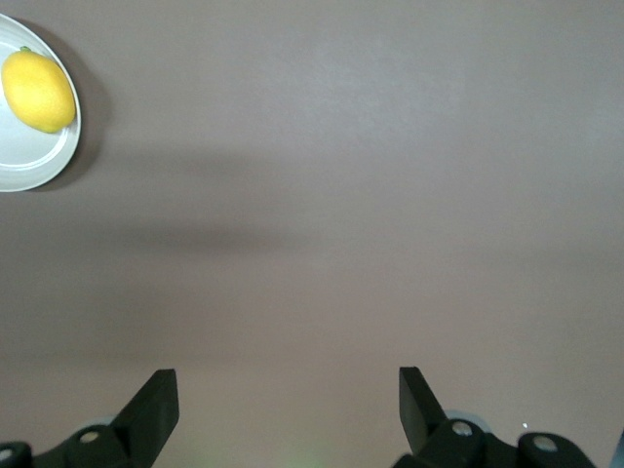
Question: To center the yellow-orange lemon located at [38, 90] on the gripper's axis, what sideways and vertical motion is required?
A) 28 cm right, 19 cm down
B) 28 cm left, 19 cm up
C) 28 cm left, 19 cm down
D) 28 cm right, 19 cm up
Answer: B) 28 cm left, 19 cm up

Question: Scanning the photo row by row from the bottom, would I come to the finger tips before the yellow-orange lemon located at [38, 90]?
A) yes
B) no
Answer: A) yes

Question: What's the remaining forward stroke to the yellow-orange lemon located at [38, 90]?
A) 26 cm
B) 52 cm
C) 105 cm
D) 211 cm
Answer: A) 26 cm

